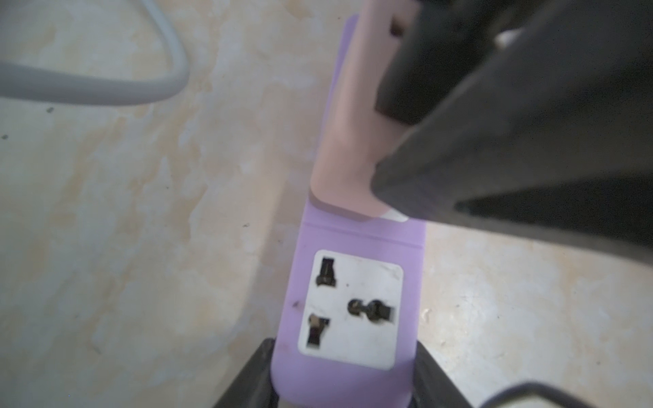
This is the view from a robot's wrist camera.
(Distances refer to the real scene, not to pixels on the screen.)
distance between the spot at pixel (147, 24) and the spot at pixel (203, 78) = 4.6 cm.
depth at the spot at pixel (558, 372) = 10.5 cm.
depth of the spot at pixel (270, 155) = 11.7 cm.
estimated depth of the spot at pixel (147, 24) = 12.8 cm.
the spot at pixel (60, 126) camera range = 11.1 cm.
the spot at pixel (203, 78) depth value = 12.4 cm.
